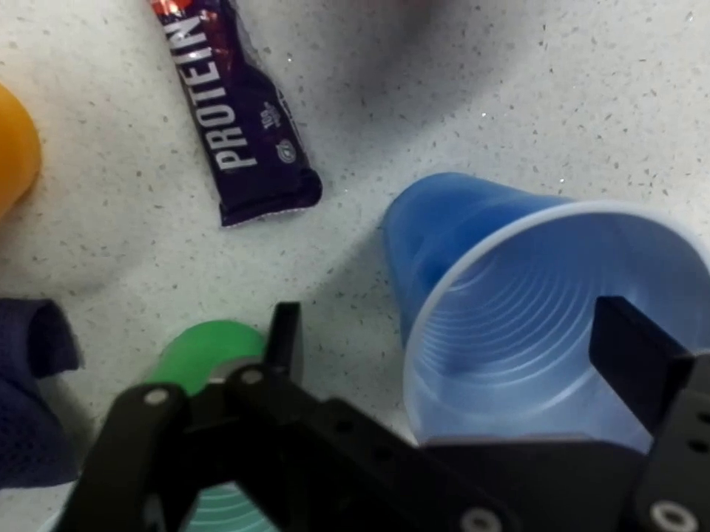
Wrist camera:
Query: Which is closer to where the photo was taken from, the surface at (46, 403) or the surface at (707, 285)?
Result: surface at (707, 285)
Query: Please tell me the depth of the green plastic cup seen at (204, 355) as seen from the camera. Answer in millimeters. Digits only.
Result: 227
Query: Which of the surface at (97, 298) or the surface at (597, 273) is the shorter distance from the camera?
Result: surface at (597, 273)
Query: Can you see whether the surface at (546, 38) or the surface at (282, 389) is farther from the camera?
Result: surface at (546, 38)
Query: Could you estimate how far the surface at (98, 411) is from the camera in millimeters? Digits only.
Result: 269
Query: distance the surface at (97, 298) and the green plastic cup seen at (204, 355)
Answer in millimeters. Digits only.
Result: 62
